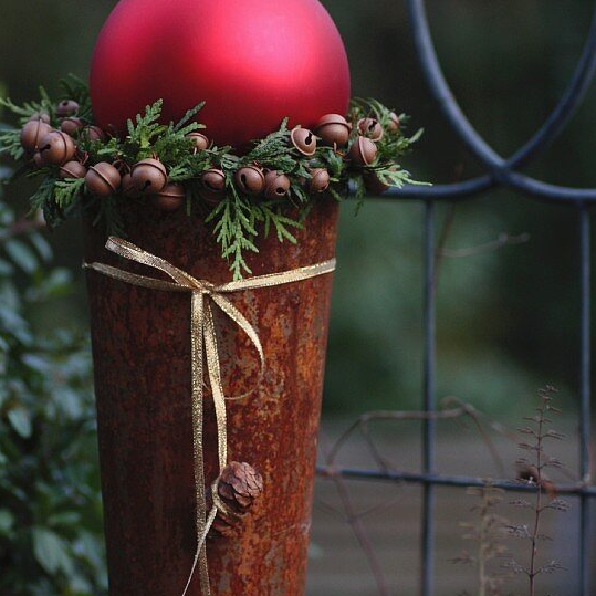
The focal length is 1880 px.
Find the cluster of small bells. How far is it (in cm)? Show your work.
Pixel: (213, 180)
Opposite edges: (31, 158), (374, 158)
Size in pixels = 374 - 31 = 343 px
Real size: about 16.5 cm
Depth = focal length * real size / size in pixels = 1880 * 16.5 / 343 = 90.4 cm
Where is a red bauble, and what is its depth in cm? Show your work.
Pixel: (219, 51)
Opposite edges: (95, 49), (346, 56)
Size in pixels = sqrt((346 - 95)^2 + (56 - 49)^2) = 251 px
Real size: about 12.1 cm
Depth = focal length * real size / size in pixels = 1880 * 12.1 / 251 = 90.6 cm
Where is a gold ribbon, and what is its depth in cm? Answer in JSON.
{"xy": [204, 522], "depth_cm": 92.3}
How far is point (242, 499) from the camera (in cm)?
90.7
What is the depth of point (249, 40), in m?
0.897
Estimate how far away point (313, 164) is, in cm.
91.4
